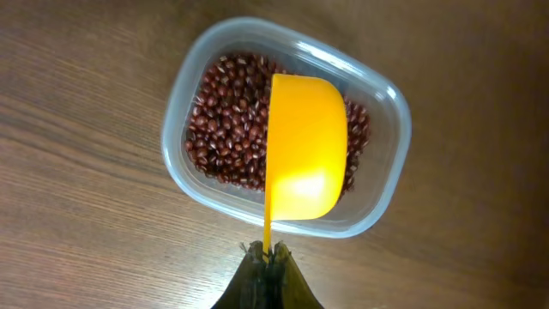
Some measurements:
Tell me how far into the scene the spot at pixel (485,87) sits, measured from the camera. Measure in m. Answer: 0.313 metres.
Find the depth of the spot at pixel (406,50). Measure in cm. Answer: 27.9 centimetres.
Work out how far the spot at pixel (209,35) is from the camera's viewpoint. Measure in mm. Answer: 156 millimetres.
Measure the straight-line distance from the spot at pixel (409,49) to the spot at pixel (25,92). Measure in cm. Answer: 33.2 centimetres.
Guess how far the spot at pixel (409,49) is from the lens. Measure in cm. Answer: 28.0 centimetres.
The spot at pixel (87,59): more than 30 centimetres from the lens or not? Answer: Nope.
